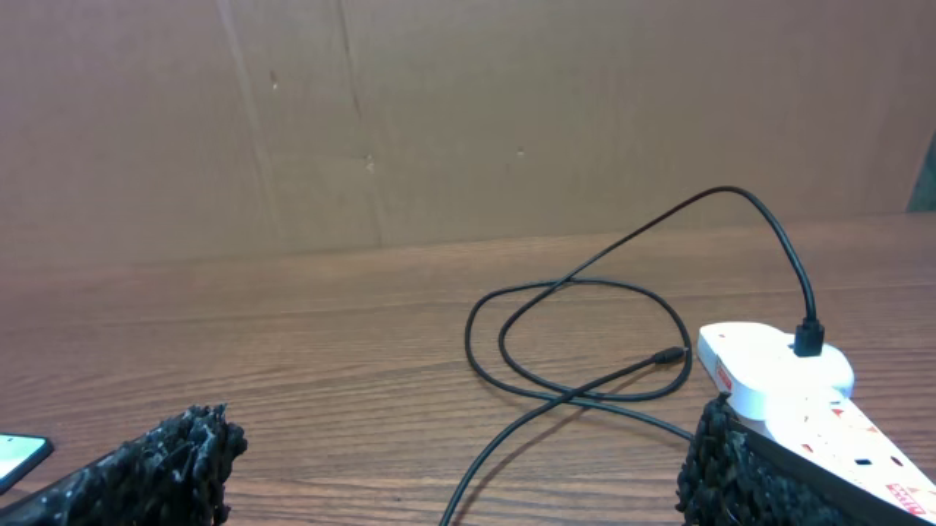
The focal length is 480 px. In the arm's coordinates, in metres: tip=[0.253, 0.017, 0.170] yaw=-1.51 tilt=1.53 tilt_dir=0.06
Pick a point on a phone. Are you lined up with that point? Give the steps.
Phone: pixel (24, 450)
Where the gripper would land if it went straight down: below the image
Offset right in the image ~ -0.350 m
Offset up in the image ~ 0.182 m
Image right, in the arm's axes = (cos(yaw), sin(yaw)) = (cos(-1.51), sin(-1.51)) = (0.061, -0.998)
Image up, in the arm's axes = (-sin(yaw), cos(yaw)) = (0.998, 0.061)
Move = offset right * image right + offset up * image up = -0.350 * (0.061, -0.998) + 0.182 * (0.998, 0.061) = (0.160, 0.360) m
Target = tip + move = (0.253, 0.017) + (0.160, 0.360) = (0.413, 0.377) m
Length of the move = sqrt(0.160**2 + 0.360**2) = 0.394 m
Lined up (within 0.02 m)? 0.394 >= 0.02, so no
